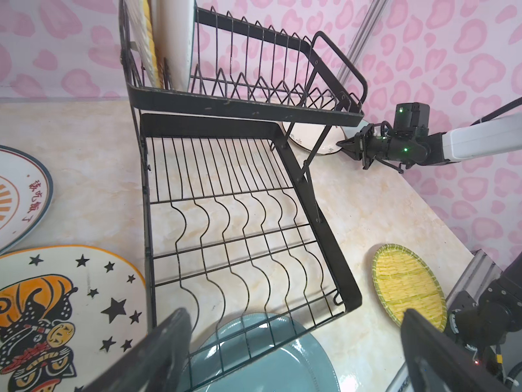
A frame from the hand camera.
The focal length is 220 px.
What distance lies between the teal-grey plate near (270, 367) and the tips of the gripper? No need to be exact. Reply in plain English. 27cm, roughly.
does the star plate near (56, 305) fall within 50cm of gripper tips yes
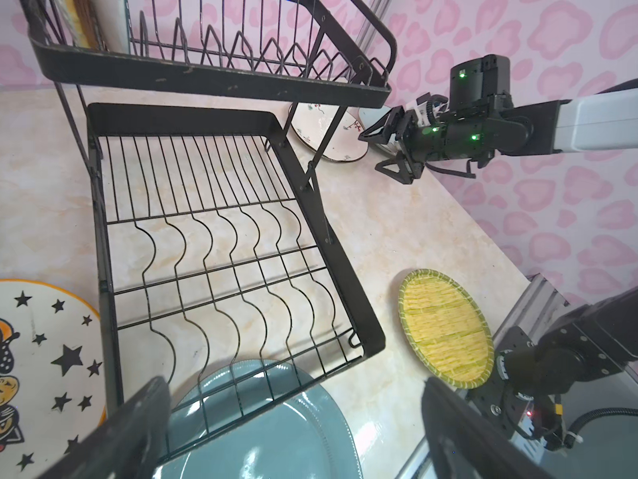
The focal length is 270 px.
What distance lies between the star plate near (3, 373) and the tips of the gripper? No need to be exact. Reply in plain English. 31cm, roughly.
